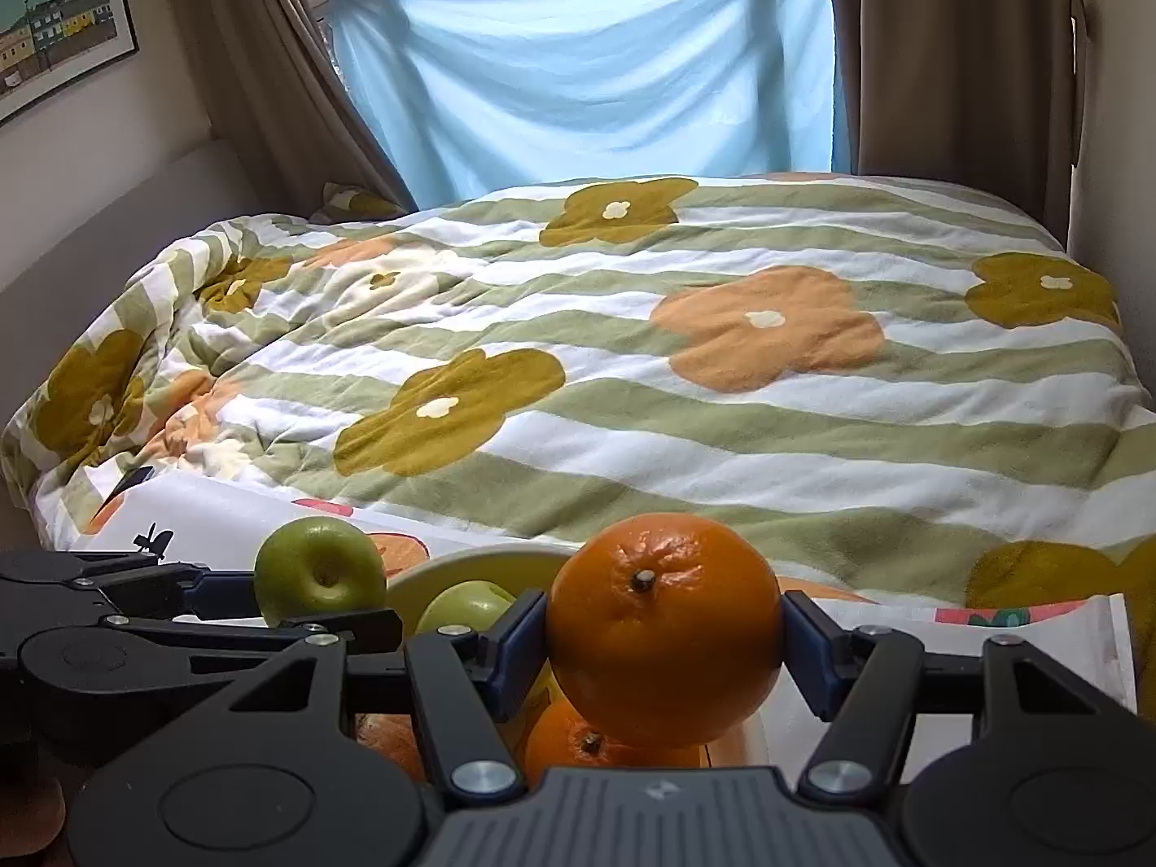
Query: How much jaw opening does the large orange near column 662, row 616 require?
Result: For the large orange near column 662, row 616, the width is 4.8 centimeters.
Query: Compare the depth of the large orange near column 662, row 616 and the green-striped floral quilt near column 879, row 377. Which is farther?
Result: Of the large orange near column 662, row 616 and the green-striped floral quilt, the camera is farther from the green-striped floral quilt.
Query: Measure the straight-line distance from the large orange near column 662, row 616 to the green-striped floral quilt near column 879, row 377.
Result: The large orange near column 662, row 616 and the green-striped floral quilt near column 879, row 377 are 57.1 centimeters apart.
